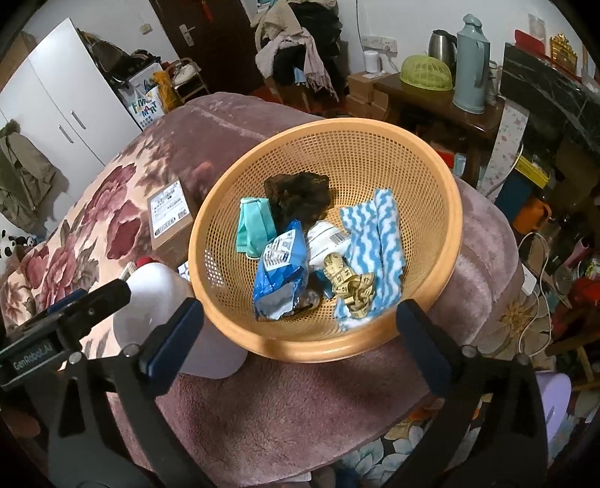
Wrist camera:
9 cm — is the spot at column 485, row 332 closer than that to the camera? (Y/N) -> N.
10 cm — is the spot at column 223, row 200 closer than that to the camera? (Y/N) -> N.
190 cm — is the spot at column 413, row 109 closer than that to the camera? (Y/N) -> Y.
